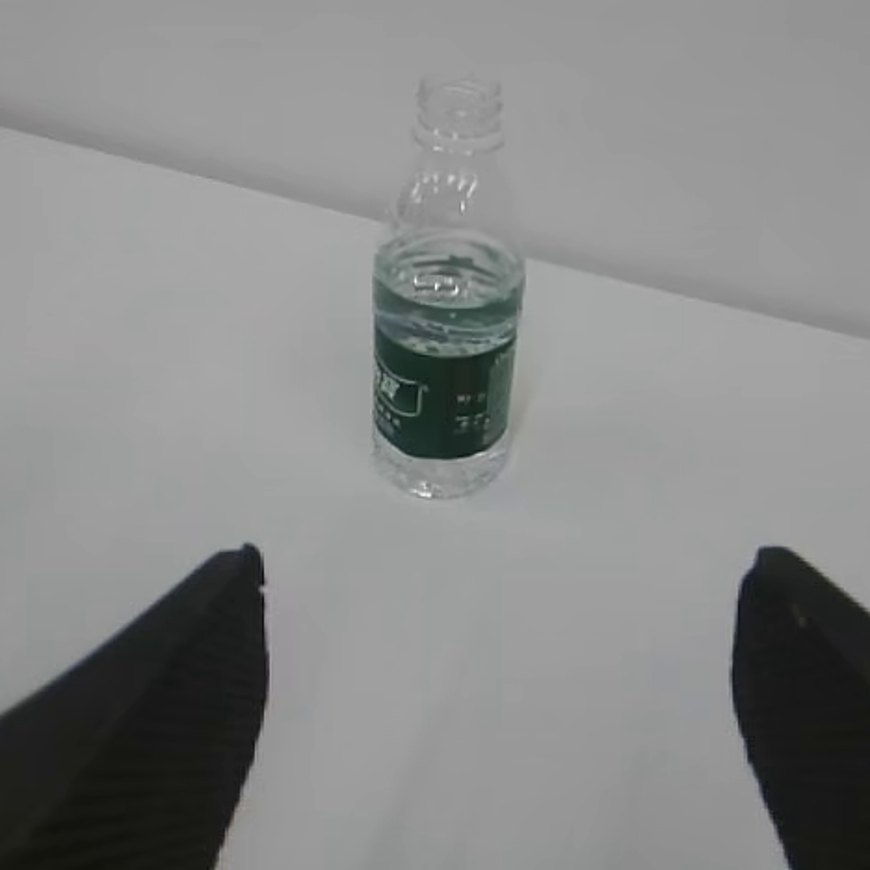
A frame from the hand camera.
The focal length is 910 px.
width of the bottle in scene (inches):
2.3
